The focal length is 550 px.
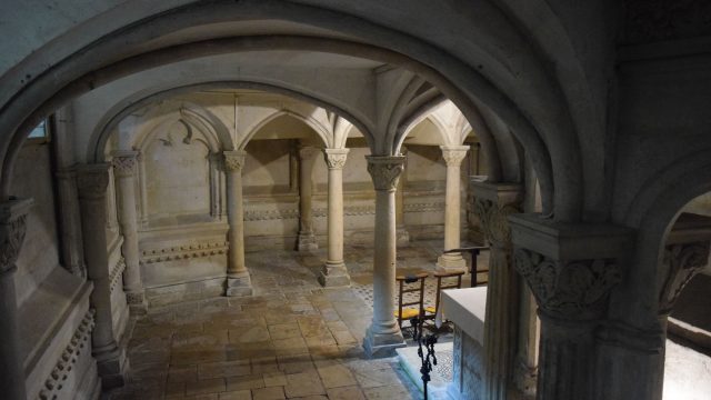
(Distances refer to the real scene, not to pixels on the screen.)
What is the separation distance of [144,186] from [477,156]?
8.11 metres

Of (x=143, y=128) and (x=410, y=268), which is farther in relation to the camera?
(x=410, y=268)

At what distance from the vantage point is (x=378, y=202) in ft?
22.9

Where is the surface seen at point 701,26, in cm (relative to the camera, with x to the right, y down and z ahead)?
(146, -73, 232)

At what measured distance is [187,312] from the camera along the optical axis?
848 cm

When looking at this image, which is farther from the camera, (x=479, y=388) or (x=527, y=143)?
(x=479, y=388)

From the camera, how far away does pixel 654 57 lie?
2.46 m

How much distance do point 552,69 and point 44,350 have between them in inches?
156

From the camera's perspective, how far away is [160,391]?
6.01m

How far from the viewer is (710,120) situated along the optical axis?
7.70ft

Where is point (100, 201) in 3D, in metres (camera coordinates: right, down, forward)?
(-2.79, 0.02, 6.00)

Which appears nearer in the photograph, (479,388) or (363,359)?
(479,388)

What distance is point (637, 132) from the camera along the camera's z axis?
2.57 meters

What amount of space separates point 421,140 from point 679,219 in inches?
367

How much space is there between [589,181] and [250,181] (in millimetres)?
10440

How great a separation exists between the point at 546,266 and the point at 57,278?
4583 millimetres

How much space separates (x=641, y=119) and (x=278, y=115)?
7095 millimetres

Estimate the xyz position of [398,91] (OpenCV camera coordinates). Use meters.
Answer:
(0.49, -1.24, 6.30)

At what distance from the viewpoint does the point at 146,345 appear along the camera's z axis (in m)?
7.25

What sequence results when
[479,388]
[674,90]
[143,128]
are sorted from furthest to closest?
[143,128]
[479,388]
[674,90]

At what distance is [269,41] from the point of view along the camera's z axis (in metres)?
3.93

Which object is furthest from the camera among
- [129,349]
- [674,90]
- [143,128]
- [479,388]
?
[143,128]

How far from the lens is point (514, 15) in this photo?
2416mm
